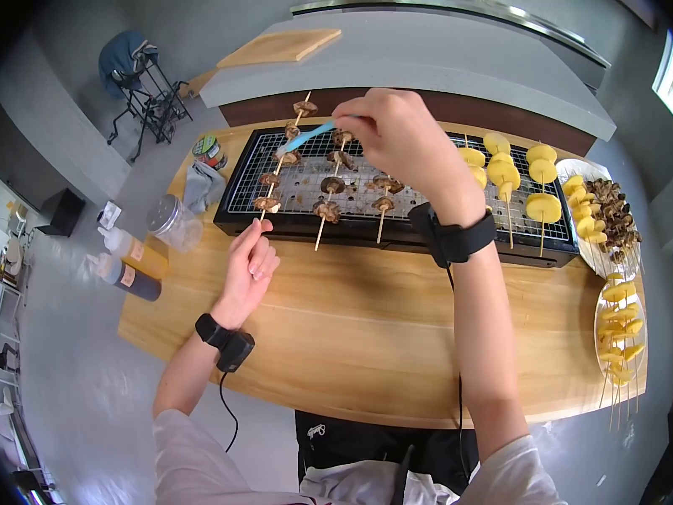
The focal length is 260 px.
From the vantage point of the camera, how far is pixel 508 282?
343mm

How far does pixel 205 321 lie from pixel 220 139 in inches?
19.29

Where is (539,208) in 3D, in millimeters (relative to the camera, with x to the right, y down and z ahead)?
(294, -69, 289)

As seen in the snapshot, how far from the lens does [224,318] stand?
0.343 m

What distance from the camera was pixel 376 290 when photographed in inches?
14.55

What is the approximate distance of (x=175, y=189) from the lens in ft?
1.733

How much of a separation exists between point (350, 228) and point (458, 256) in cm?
18.0

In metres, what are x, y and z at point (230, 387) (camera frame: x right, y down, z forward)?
(-0.171, 0.213, 0.348)

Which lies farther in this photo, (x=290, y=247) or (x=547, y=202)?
(x=290, y=247)

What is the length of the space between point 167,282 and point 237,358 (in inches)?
9.78

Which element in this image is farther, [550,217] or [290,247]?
[290,247]

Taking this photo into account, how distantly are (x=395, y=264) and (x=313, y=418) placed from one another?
0.382 metres

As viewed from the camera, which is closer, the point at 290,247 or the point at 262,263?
the point at 262,263

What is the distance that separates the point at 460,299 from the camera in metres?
0.233

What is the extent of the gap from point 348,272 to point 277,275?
0.384 feet

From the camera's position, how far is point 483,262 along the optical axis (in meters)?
0.203

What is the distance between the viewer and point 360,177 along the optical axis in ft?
1.473

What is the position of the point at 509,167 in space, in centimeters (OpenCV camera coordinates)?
(24.9, -12.8, 30.0)

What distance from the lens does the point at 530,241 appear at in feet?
0.960

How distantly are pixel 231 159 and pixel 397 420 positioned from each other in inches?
25.43

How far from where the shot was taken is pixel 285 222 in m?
0.398
